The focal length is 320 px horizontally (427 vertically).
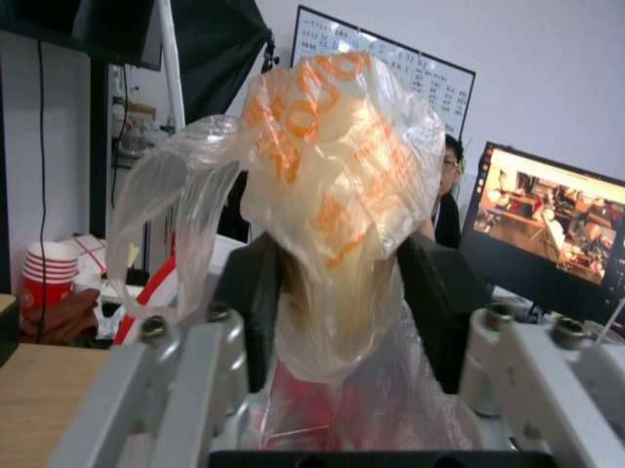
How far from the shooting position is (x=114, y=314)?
0.925 metres

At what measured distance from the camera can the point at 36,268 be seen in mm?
802

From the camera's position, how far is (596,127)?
2819mm

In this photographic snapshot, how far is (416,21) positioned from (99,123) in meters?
2.117

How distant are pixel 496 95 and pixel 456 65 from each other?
1.382ft

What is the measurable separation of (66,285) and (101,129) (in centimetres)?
41.2

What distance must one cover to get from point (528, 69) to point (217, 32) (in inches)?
101.74

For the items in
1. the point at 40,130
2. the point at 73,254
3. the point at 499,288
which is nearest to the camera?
the point at 40,130

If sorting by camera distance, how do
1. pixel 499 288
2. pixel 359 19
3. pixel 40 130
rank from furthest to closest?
pixel 359 19, pixel 499 288, pixel 40 130

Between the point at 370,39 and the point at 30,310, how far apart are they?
2200mm

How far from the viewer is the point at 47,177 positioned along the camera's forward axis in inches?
31.81

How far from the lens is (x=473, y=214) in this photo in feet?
3.770

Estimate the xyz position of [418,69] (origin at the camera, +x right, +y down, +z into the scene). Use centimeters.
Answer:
(79.8, -92.2, 237.2)

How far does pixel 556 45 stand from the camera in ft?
8.221

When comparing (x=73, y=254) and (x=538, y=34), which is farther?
(x=538, y=34)

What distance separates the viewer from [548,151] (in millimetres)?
2808

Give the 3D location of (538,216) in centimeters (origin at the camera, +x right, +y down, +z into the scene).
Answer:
(76.3, -4.1, 106.2)

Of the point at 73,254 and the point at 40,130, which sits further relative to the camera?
the point at 73,254

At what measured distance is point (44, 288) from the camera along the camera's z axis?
815mm

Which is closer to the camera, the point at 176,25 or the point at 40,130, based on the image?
the point at 40,130

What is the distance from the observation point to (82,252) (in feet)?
3.323

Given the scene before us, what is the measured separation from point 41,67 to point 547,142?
3390 mm

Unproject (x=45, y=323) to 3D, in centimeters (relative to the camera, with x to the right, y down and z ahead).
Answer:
(-67.0, 17.1, 78.6)
